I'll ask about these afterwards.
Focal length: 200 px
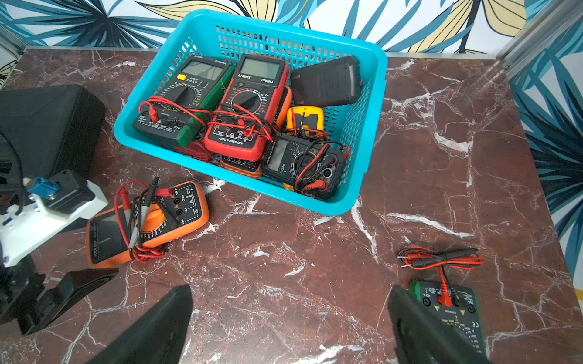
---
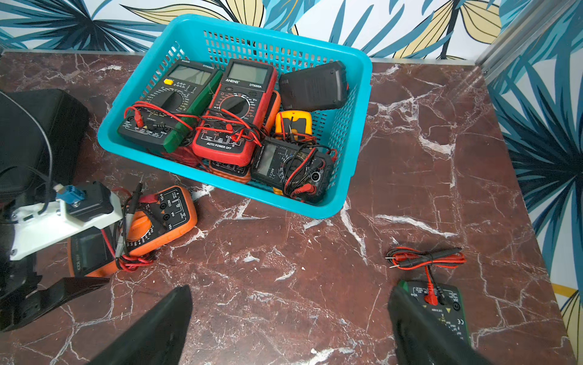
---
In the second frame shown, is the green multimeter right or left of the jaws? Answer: left
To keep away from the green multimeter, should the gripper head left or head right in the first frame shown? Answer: right
